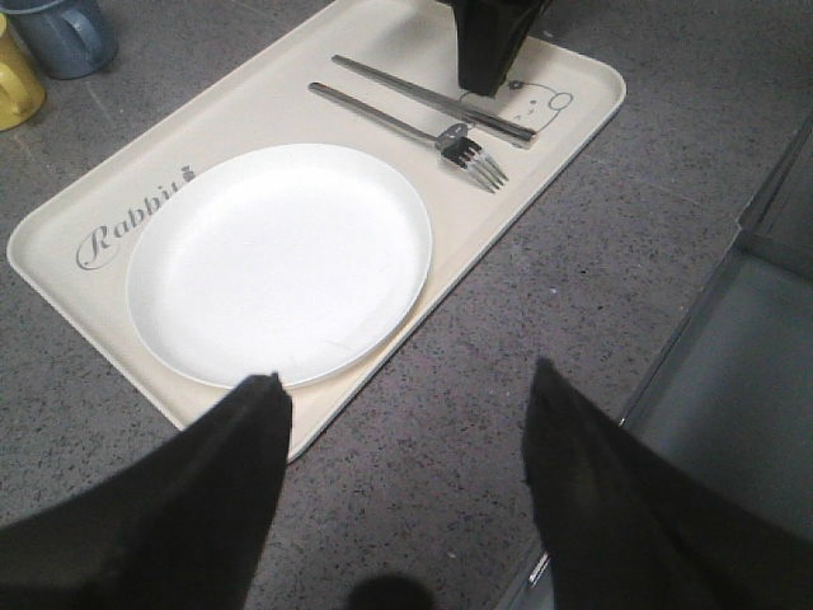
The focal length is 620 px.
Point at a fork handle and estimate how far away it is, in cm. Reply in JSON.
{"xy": [346, 101], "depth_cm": 47.9}
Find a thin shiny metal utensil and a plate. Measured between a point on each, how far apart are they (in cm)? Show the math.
Thin shiny metal utensil: pixel (455, 146), depth ≈ 42.1 cm
Plate: pixel (283, 263), depth ≈ 39.0 cm
Offset in the image plane ≈ 13.6 cm
Depth offset = 42.1 − 39.0 = 3.1 cm
Distance = √(offset in the image plane² + depth offset²) = √(13.6² + 3.1²) = 13.9 cm
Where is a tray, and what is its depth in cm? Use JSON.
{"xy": [71, 247], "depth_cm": 41.8}
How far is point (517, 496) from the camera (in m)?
0.299
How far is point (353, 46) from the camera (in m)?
0.523
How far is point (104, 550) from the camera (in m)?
0.065
